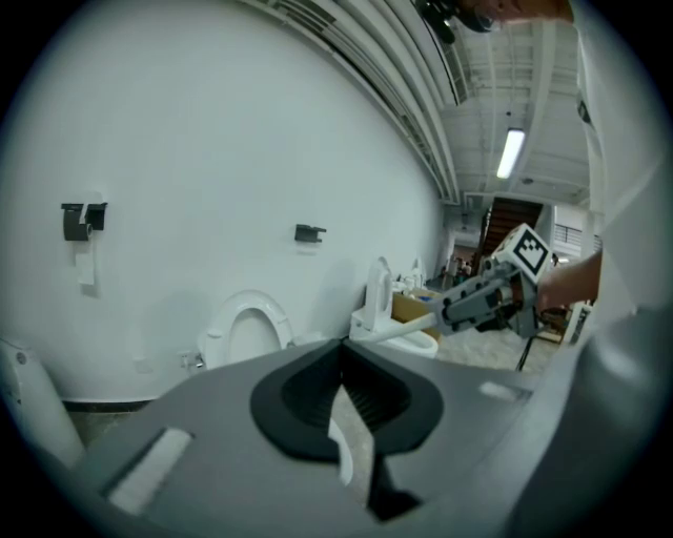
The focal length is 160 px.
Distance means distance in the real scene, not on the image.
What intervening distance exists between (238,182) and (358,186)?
38.13 inches

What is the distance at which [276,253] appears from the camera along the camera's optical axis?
89.5 centimetres

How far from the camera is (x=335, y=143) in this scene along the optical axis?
40.66 inches

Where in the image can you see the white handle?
[400,327]

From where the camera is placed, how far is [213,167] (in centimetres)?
56.3

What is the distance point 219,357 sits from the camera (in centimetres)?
41.4

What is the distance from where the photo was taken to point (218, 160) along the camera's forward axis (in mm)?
566

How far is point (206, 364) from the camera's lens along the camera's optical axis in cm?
38.1

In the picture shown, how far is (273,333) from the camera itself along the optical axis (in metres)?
0.585

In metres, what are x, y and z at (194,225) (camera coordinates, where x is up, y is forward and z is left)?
(0.177, 0.565, 0.643)

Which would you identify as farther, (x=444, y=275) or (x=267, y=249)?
(x=444, y=275)

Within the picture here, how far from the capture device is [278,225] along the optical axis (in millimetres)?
870

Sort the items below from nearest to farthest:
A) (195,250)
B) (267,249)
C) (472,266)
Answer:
(195,250) < (267,249) < (472,266)

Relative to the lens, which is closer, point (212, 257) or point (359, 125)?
point (212, 257)

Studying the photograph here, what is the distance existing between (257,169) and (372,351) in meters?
0.943

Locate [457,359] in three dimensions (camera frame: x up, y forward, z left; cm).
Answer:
(-109.6, 137.8, -139.5)

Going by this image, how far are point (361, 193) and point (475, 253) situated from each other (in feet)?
17.142

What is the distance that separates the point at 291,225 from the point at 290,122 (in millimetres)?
660
